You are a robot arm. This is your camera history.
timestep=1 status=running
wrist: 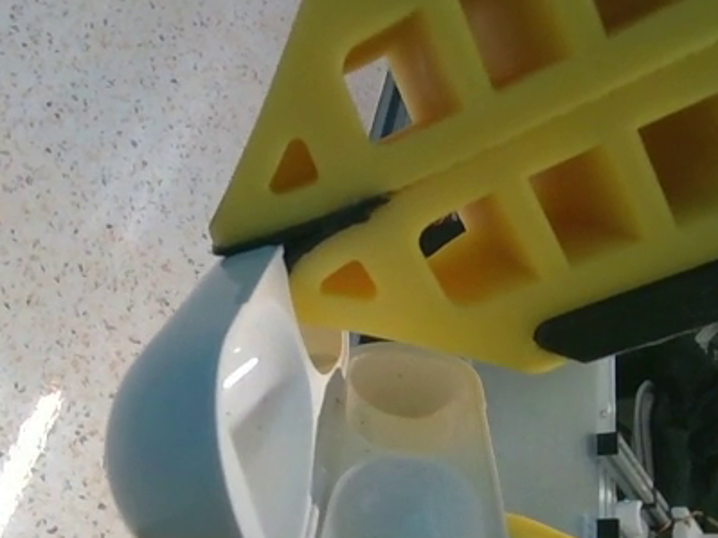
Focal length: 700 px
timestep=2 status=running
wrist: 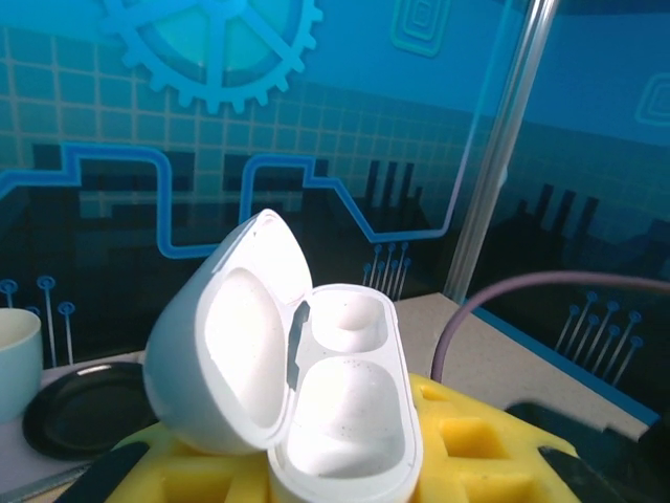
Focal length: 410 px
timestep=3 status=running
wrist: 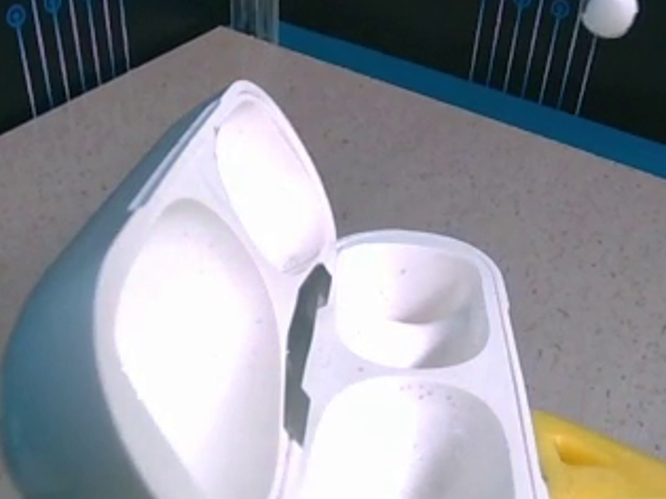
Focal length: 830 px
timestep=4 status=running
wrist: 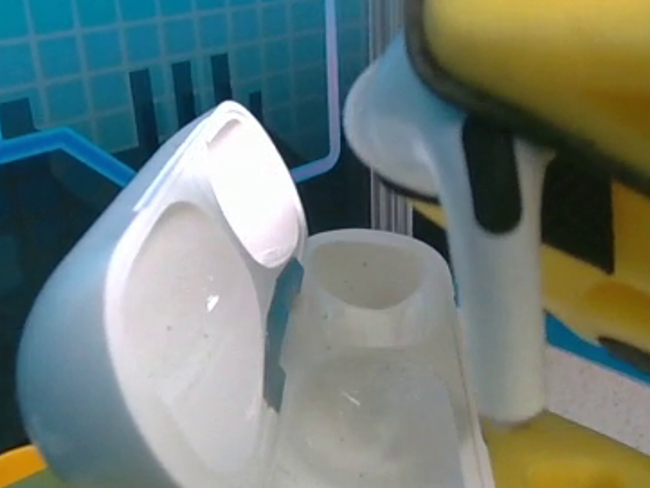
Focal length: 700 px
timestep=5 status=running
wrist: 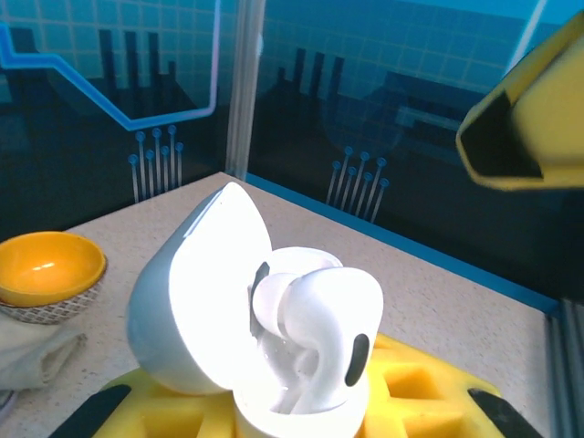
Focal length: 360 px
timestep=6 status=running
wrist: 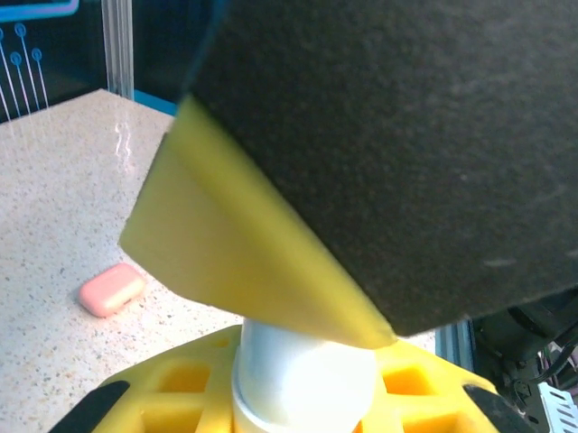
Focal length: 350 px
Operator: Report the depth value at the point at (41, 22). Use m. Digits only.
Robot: 0.555
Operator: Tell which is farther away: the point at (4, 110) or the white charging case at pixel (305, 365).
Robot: point at (4, 110)
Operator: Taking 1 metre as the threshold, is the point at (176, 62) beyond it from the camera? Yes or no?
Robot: no
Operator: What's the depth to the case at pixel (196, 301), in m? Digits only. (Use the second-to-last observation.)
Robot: 0.055
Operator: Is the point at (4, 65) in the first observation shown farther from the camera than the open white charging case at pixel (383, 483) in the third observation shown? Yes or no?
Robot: yes
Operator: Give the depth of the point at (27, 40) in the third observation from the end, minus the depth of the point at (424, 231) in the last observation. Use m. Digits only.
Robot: 0.492
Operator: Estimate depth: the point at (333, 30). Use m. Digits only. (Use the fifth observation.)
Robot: 0.666
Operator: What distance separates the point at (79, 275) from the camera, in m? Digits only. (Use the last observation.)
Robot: 0.375
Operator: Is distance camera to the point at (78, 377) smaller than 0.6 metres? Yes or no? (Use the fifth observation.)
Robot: yes
